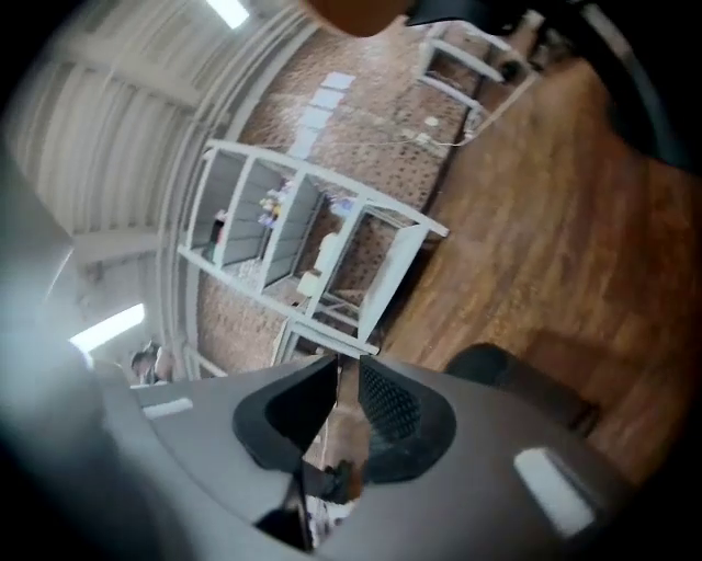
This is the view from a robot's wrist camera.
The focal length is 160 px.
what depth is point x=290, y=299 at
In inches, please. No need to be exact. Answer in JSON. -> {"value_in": 68}
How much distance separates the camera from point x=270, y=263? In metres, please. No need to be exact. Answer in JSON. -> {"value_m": 1.05}
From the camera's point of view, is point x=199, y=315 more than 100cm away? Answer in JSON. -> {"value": true}
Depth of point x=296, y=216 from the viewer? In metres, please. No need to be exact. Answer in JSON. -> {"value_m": 1.18}
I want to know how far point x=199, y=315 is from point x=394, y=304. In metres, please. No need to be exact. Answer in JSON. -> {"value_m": 2.68}
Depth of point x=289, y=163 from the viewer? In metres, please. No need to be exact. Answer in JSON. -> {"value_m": 0.87}
